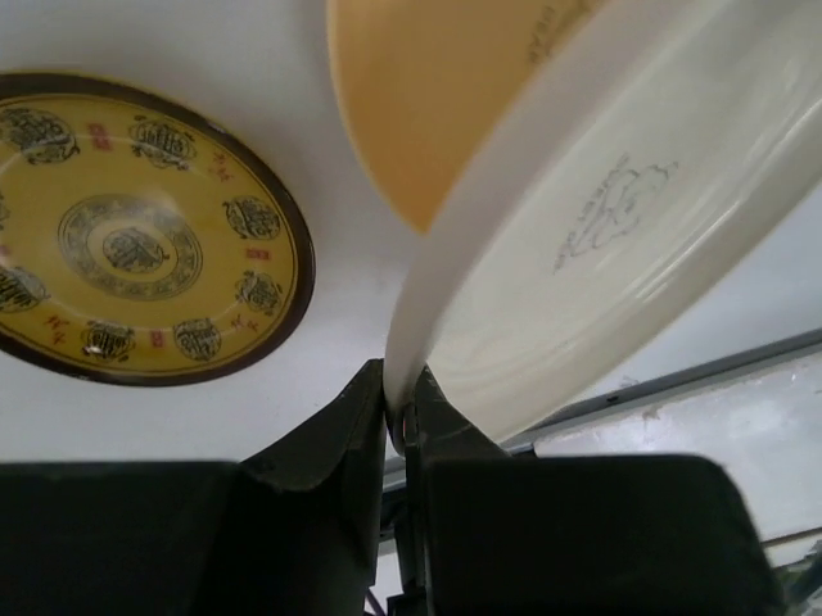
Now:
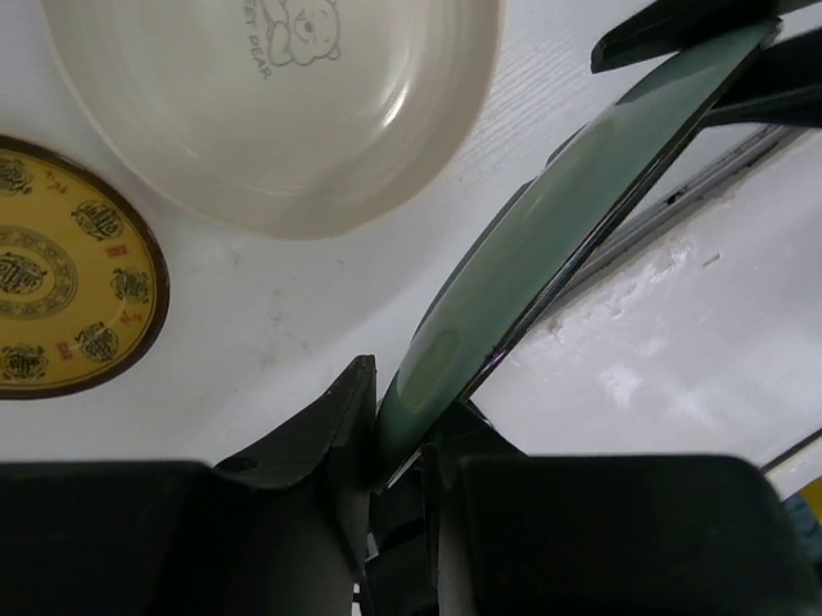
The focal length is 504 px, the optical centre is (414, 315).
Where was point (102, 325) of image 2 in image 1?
[207, 322]
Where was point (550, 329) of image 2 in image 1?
[645, 416]
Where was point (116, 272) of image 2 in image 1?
[246, 274]
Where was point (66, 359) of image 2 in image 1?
[155, 348]
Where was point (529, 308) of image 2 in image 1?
moved
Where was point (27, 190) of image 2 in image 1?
[183, 167]
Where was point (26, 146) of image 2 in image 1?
[204, 120]
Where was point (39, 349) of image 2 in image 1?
[128, 330]
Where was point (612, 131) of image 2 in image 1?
moved
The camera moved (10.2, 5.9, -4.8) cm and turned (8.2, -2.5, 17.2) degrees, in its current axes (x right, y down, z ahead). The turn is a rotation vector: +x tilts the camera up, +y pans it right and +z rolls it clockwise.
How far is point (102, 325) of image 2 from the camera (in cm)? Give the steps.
Match in image 1: (207, 322)
Lens distortion: small
Corrected for the turn = (207, 322) rotated by (-8.2, 2.5, -17.2) degrees = (250, 451)
Parallax in x = 250 - 102 = 148 px
Pixels from centre = 250 - 414 = -164 px
Depth = (focal length × move right - pixels from centre × move ahead) / parallax = (504 × 10.2 - (-164) × (-4.8)) / 148 = (5140.8 - 787.2) / 148 = 4353.6 / 148 = 29.4 cm
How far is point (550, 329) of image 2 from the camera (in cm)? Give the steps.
Match in image 1: (645, 416)
Lens distortion: small
Corrected for the turn = (645, 416) rotated by (-8.2, 2.5, -17.2) degrees = (711, 414)
Parallax in x = 711 - 550 = 161 px
Pixels from centre = 711 - 414 = 297 px
Depth = (focal length × move right - pixels from centre × move ahead) / parallax = (504 × 10.2 - 297 × (-4.8)) / 161 = (5140.8 - (-1425.6)) / 161 = 6566.4 / 161 = 40.8 cm
